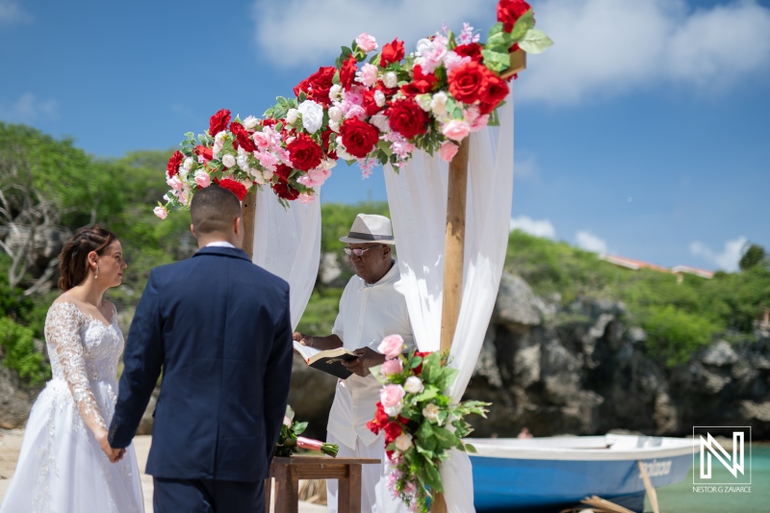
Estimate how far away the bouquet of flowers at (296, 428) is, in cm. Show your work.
Edges: (275, 445), (338, 445)
Actual size ≈ 36.2 cm
Size in the image = 338 - 275 = 63 px
Focal length ≈ 760 px
Depth = focal length · actual size / size in the image = 760 · 36.2 / 63 = 436.7 cm
